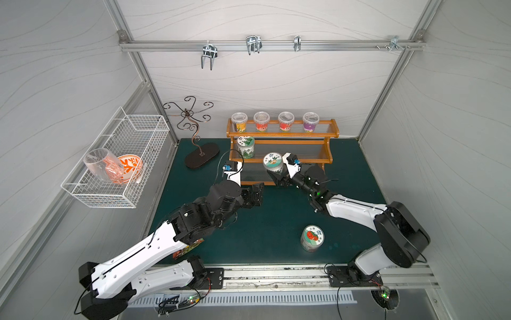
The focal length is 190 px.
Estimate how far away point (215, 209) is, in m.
0.460
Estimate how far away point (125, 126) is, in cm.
77.3
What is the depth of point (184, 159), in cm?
111.9
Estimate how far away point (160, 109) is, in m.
1.070
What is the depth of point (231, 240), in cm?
85.2
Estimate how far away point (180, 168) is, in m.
1.115
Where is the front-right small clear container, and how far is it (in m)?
(310, 119), 0.842 m
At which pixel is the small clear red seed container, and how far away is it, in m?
(261, 119), 0.837 m
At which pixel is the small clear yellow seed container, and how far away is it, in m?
(239, 119), 0.828 m
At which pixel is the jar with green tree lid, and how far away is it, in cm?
(246, 143), 89.5 cm
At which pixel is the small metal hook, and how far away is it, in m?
(296, 45), 0.804 m
